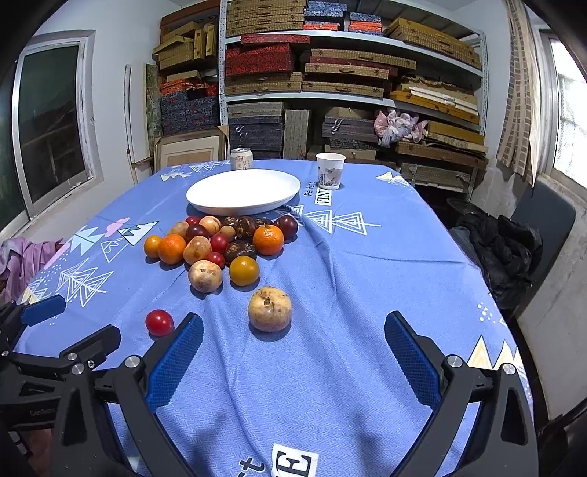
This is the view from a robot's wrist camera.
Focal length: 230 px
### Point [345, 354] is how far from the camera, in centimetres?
about 20.0 cm

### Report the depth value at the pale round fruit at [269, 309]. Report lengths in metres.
about 0.212 m

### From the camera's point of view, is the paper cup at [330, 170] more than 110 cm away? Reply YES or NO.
NO

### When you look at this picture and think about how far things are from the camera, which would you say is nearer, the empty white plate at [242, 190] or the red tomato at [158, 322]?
the red tomato

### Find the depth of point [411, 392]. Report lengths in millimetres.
about 156 mm

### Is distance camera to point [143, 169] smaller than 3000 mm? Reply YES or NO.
YES

